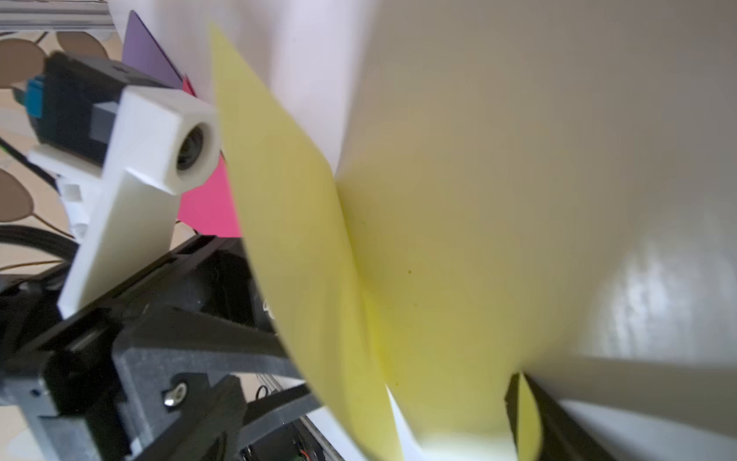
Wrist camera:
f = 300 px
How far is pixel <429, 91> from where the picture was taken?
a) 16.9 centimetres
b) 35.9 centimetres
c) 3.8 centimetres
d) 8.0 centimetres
d
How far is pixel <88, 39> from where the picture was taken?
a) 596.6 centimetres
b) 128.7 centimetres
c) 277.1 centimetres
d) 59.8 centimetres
d
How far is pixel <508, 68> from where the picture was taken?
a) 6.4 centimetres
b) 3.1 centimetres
a
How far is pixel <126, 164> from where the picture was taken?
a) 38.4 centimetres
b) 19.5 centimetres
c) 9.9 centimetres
c
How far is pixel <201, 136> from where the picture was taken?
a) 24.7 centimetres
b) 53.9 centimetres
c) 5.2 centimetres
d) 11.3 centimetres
d
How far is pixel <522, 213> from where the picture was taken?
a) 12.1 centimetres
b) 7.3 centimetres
b
